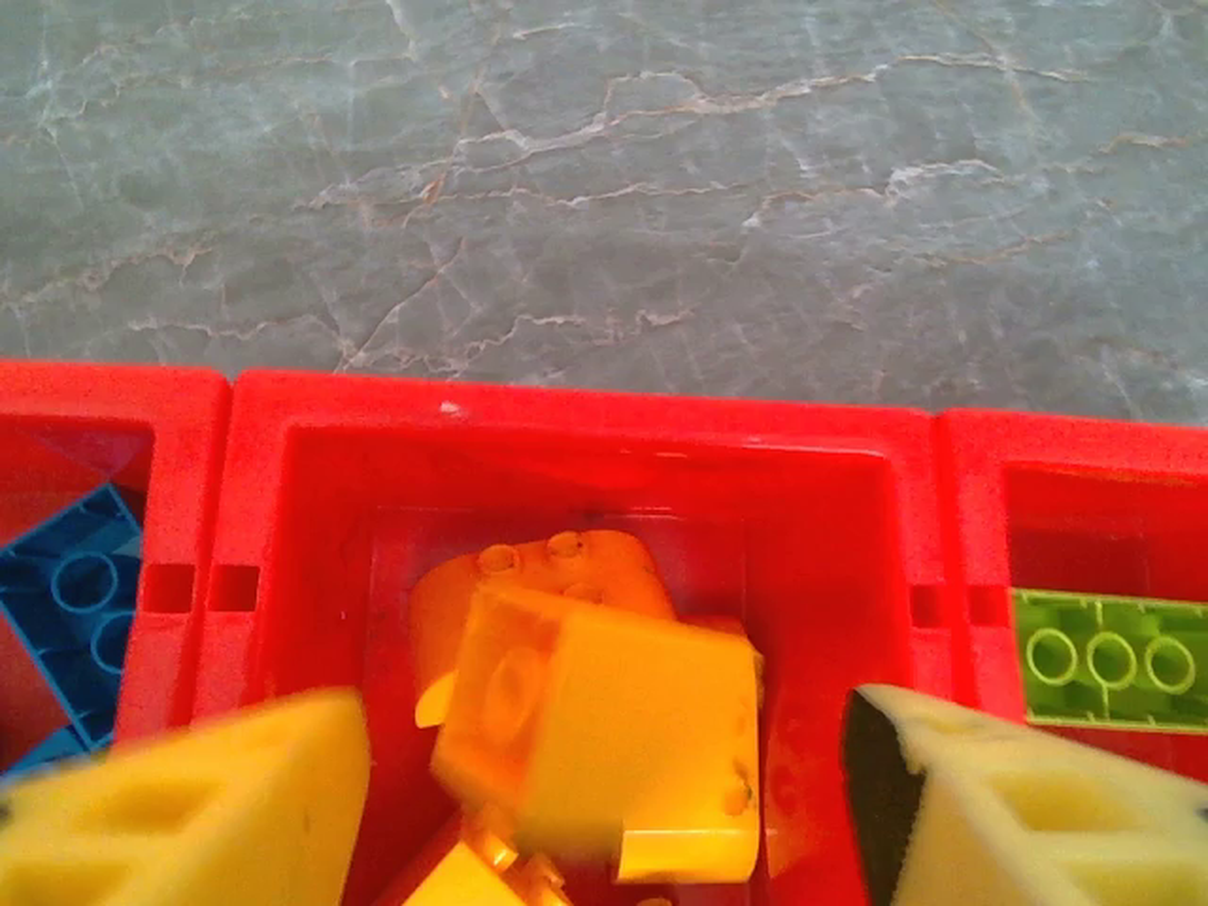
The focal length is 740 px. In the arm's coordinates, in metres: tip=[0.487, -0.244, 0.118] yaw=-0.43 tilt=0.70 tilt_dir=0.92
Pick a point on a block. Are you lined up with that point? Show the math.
Block: pixel (576, 754)
Going straight down, the gripper lands at: (561, 697)
Error right in the picture ≈ 0.003 m
Error up in the picture ≈ -0.011 m
Picture right, in the arm's axes = (cos(yaw), sin(yaw)) = (cos(-0.43), sin(-0.43)) = (0.909, -0.417)
Picture up, in the arm's axes = (-sin(yaw), cos(yaw)) = (0.417, 0.909)
Move = error right * picture right + error up * picture up = 0.003 * (0.909, -0.417) + (-0.011) * (0.417, 0.909) = (-0.002, -0.011) m
Goal = tip + move = (0.487, -0.244) + (-0.002, -0.011) = (0.485, -0.255) m
Length of the move = sqrt((-0.002)^2 + (-0.011)^2) = 0.011 m
Lined up (within 0.02 m)? 0.011 < 0.02, so yes
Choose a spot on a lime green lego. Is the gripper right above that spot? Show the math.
Lime green lego: pixel (1105, 661)
Going straight down, the gripper lands at: (561, 697)
Error right in the picture ≈ 0.141 m
Error up in the picture ≈ 0.003 m
Picture right, in the arm's axes = (cos(yaw), sin(yaw)) = (cos(-0.43), sin(-0.43)) = (0.909, -0.417)
Picture up, in the arm's axes = (-sin(yaw), cos(yaw)) = (0.417, 0.909)
Move = error right * picture right + error up * picture up = 0.141 * (0.909, -0.417) + 0.003 * (0.417, 0.909) = (0.129, -0.056) m
Goal = tip + move = (0.487, -0.244) + (0.129, -0.056) = (0.616, -0.300) m
Length of the move = sqrt(0.129^2 + (-0.056)^2) = 0.141 m
Lined up (within 0.02 m)? 0.141 >= 0.02, so no
